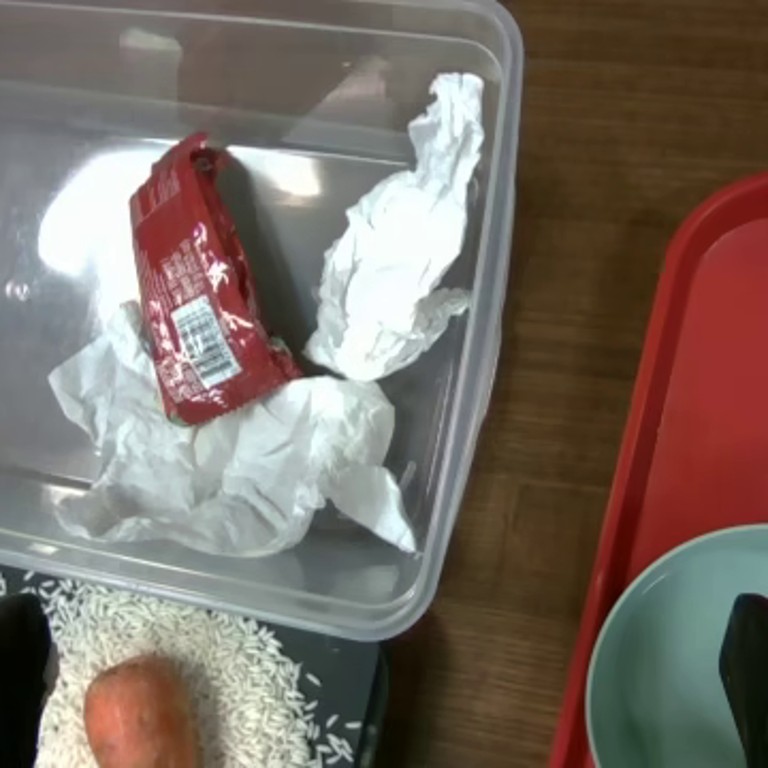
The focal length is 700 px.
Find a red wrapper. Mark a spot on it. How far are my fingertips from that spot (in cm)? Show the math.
Where the fingertips would meet: pixel (386, 631), depth: about 9.5 cm
Red wrapper: pixel (218, 359), depth: about 26.3 cm
Ahead = object depth - fingertip depth = 26.3 - 9.5 = 16.8 cm
Right of the fingertips: about -6.5 cm
Down from the fingertips: about -4.4 cm
Total distance = sqrt(ahead^2 + right^2 + down^2) = sqrt(16.8^2 + (-6.5)^2 + (-4.4)^2) = 18.5 cm
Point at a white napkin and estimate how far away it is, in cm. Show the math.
Position in the image: (380, 310)
Edges: (375, 379), (438, 78)
Size in the image = sqrt((438 - 375)^2 + (379 - 78)^2) = 308 px
Physical size: about 10.8 cm
Depth = focal length * physical size / size in the image = 700 * 10.8 / 308 = 24.5 cm
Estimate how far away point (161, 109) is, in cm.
31.3
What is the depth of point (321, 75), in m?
0.259
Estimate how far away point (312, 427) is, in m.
0.264
